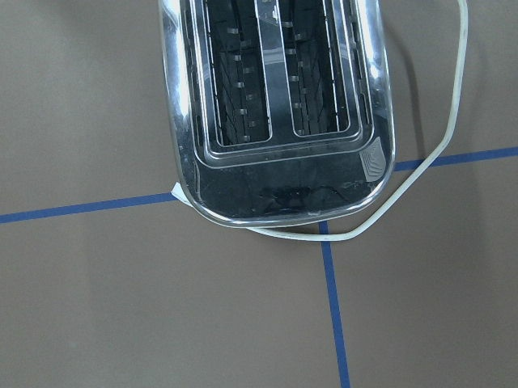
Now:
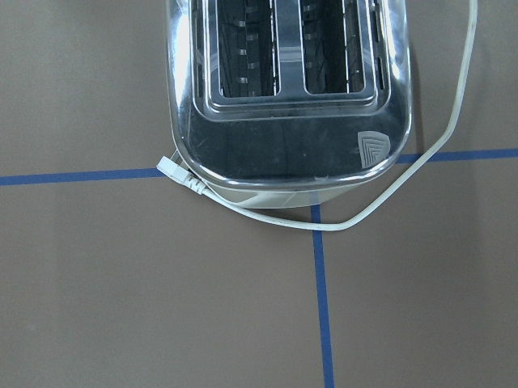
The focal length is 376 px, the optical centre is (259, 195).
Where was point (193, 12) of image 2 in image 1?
[188, 68]
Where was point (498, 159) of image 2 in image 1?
[500, 159]
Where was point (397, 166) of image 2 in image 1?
[399, 174]
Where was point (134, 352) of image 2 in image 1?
[165, 362]
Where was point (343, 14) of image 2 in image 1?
[329, 48]
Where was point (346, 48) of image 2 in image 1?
[333, 81]
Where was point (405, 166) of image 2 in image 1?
[406, 174]
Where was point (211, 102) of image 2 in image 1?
[210, 150]
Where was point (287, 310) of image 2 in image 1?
[302, 317]
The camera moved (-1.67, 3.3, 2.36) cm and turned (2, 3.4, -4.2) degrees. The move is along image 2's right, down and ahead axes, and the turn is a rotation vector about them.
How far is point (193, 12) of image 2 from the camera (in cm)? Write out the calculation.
Match in image 1: (188, 68)
Lens distortion: small
Without the rotation = (188, 68) rotated by (-2, -3.4, 4.2) degrees = (175, 75)
Parallax in y = 75 - 12 = 63 px
Pixels from centre = 75 - 195 = -120 px
Depth = (focal length × move down - pixels from centre × move ahead) / parallax = (376 × 3.3 - (-120) × 2.36) / 63 = (1240.8 - (-283.2)) / 63 = 1524 / 63 = 24.2 cm
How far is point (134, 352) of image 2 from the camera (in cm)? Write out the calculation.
Match in image 1: (165, 362)
Lens distortion: small
Without the rotation = (165, 362) rotated by (-2, -3.4, 4.2) degrees = (126, 373)
Parallax in y = 373 - 352 = 21 px
Pixels from centre = 373 - 195 = 178 px
Depth = (focal length × move down - pixels from centre × move ahead) / parallax = (376 × 3.3 - 178 × 2.36) / 21 = (1240.8 - 420.08) / 21 = 820.72 / 21 = 39.1 cm
